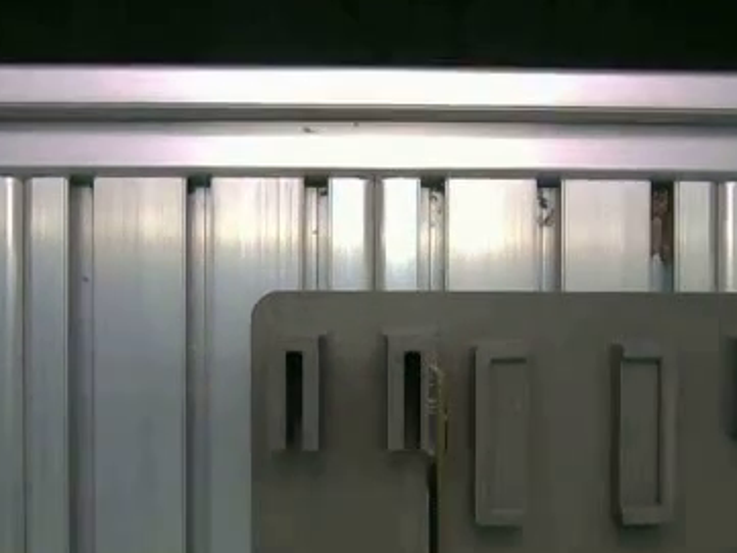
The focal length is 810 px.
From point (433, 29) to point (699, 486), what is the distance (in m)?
0.955

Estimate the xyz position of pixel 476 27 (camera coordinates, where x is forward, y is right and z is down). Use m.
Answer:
(1.129, 0.149, -0.340)

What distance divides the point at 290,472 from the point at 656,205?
155 mm

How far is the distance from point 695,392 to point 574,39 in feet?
3.133

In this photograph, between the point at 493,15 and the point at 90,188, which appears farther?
the point at 493,15

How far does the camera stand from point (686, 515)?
263mm

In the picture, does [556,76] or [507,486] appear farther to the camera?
[556,76]

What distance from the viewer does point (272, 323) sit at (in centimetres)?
26.7

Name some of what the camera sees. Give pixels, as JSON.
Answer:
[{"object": "ram", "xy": [433, 482]}]

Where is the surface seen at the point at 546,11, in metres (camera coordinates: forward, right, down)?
(1.132, 0.245, -0.364)

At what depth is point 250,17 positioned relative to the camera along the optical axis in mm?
1127

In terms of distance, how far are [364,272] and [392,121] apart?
53 millimetres

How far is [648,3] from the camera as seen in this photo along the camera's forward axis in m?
1.136

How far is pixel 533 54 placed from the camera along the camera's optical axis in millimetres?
1130

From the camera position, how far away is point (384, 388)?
0.869 feet

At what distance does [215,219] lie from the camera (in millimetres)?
278

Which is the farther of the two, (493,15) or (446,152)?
(493,15)

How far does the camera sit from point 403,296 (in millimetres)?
268
